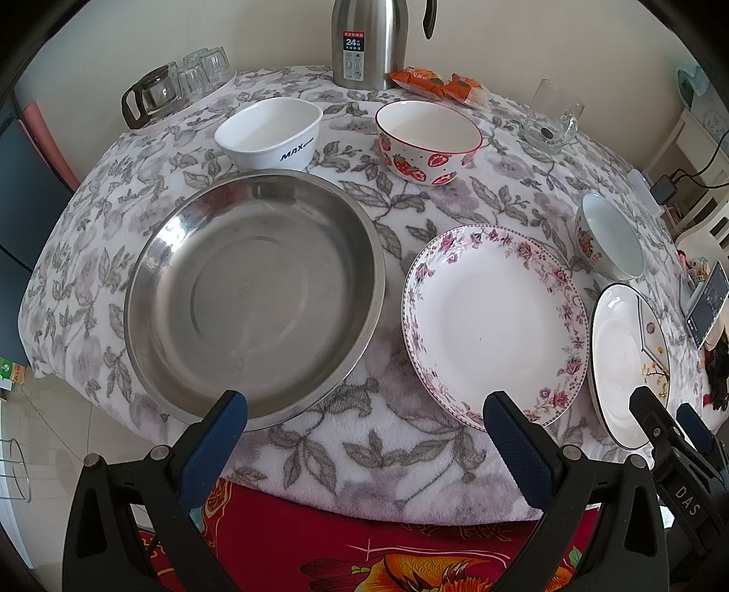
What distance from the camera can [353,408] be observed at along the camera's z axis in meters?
0.197

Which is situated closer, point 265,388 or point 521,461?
point 521,461

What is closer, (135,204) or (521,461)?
(521,461)

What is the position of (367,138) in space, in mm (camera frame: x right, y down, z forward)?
(6, -221, 305)

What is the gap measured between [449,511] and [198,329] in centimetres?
25.4

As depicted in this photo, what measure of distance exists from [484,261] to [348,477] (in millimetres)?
216

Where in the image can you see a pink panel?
[50,141]

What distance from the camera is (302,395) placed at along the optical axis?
176 millimetres

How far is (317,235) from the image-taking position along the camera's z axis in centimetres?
24.9

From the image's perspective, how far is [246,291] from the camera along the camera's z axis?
22.8cm

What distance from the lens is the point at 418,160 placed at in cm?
23.3

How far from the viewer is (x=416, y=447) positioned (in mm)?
186

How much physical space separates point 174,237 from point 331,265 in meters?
0.165

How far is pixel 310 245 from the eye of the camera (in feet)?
0.803

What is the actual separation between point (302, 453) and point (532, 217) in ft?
1.099

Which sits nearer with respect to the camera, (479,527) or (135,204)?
(479,527)

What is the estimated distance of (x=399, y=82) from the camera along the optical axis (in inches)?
13.52

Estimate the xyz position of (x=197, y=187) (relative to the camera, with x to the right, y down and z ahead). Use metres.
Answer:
(-0.203, -0.155, 0.275)
